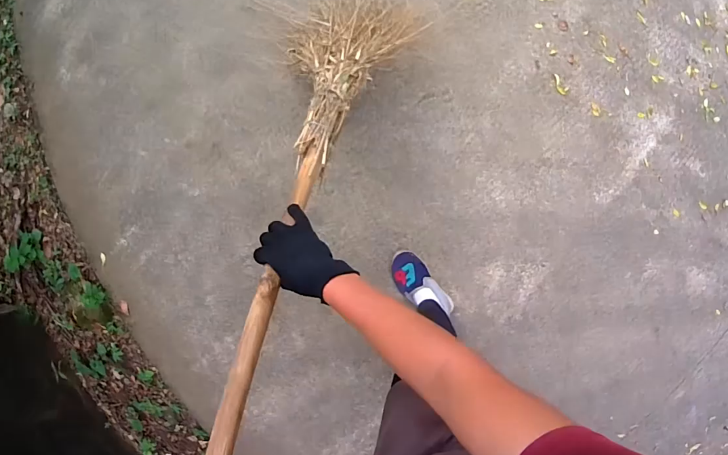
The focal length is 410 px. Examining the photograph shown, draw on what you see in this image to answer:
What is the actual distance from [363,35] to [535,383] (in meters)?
1.207

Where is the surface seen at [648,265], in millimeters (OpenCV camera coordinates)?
(973, 177, 1148)

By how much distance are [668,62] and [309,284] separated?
1.451 m

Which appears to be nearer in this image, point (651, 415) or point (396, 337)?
point (396, 337)

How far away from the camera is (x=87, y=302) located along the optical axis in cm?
127.2

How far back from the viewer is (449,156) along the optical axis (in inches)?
46.39

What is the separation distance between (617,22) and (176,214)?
66.19 inches

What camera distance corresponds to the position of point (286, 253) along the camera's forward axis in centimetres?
55.9

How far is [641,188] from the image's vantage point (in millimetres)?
1125

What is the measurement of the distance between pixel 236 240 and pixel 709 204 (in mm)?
1695

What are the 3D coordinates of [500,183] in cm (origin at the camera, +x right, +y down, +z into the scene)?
(40.9, -12.4, 116.6)

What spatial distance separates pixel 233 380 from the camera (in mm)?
466

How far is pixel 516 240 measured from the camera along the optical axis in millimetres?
1188

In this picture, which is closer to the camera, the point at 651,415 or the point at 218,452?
the point at 218,452

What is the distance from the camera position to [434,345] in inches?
14.88

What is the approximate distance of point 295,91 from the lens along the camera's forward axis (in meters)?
1.193

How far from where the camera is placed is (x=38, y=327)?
1.270 metres

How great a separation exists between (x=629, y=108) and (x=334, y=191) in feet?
3.387

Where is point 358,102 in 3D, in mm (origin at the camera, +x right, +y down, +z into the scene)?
(-18, -377, 1188)

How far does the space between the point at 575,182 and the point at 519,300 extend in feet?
1.356
